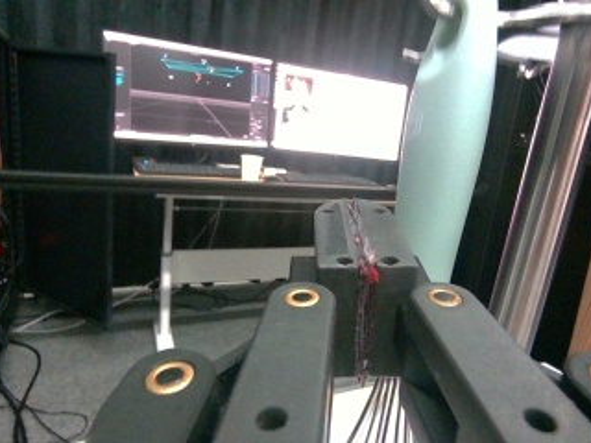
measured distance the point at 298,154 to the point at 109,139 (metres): 0.77
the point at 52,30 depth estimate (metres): 1.62
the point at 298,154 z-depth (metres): 1.80
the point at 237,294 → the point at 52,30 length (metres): 1.44
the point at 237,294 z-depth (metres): 2.18
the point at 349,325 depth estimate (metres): 0.08
